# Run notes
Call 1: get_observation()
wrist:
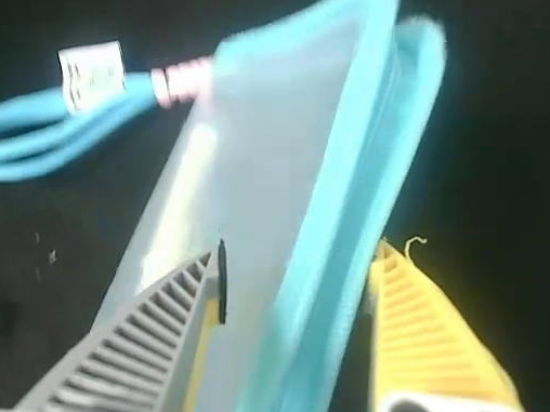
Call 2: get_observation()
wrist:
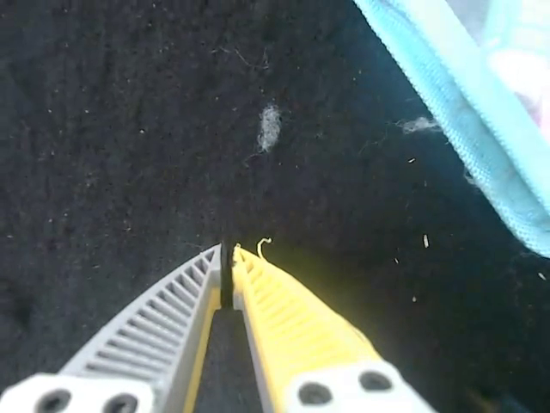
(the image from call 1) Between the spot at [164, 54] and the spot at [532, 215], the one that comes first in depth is the spot at [532, 215].
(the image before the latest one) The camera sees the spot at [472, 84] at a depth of 231mm.
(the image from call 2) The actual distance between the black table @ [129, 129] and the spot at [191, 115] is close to 25mm.
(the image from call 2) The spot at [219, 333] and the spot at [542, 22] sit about 161mm from each other.
